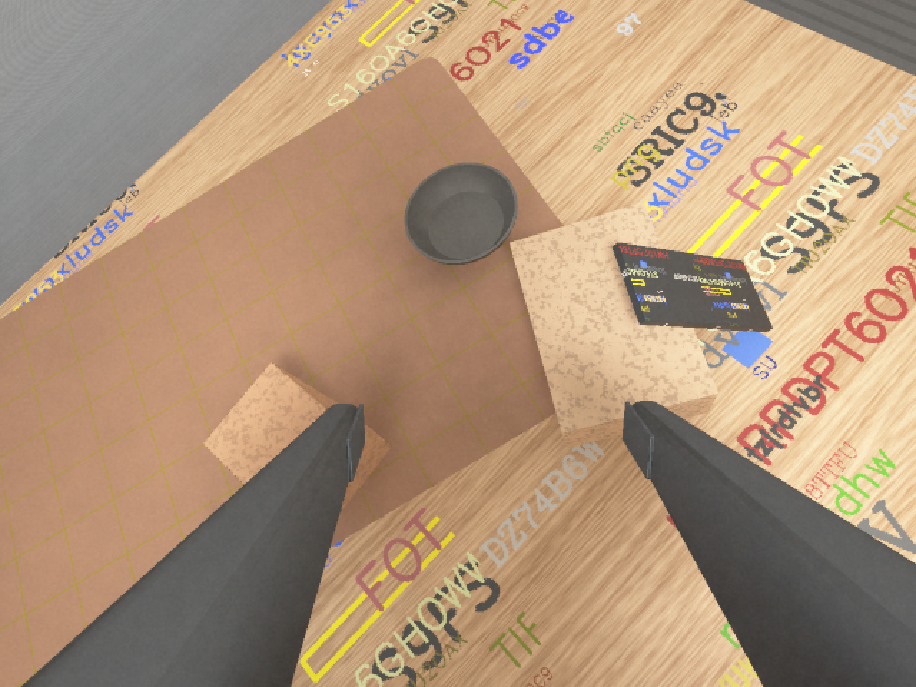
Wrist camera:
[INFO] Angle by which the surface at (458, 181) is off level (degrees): 55
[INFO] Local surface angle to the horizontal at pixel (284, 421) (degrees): 0
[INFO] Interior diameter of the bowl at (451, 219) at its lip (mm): 81
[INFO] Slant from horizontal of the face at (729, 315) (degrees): 42
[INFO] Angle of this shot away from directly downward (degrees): 25
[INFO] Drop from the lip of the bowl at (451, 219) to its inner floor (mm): 18
